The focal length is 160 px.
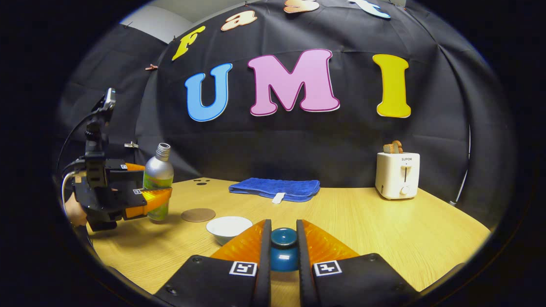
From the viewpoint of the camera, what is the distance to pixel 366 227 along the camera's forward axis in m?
0.248

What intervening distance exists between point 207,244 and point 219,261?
0.734 feet

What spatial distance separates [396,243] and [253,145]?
0.656m

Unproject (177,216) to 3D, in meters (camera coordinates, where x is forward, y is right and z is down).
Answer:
(0.332, -0.261, 0.191)

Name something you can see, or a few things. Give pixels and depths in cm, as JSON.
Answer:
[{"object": "folded blue towel", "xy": [275, 187], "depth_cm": 60.4}, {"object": "white toaster", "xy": [397, 174], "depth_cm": 33.2}, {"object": "white bowl", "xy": [228, 227], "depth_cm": 24.6}, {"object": "wooden table", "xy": [384, 227], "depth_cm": 22.5}, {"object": "teal lid", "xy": [284, 242], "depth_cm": 9.9}, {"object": "round brown coaster", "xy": [198, 214], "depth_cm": 35.8}]

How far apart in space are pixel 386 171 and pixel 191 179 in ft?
3.523

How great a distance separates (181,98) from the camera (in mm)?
809

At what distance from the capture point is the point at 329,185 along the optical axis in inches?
24.28

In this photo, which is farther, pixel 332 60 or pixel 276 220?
pixel 332 60

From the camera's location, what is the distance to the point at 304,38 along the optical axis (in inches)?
19.62

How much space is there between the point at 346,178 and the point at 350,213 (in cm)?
26.7

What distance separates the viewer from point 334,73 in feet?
1.608

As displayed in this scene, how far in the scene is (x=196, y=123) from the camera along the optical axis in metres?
0.798

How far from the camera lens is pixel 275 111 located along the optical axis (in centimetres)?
62.5

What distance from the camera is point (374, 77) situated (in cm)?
42.8

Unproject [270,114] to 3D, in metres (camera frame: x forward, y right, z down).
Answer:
(0.637, -0.014, -0.185)

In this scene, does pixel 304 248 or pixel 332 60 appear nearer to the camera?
pixel 304 248
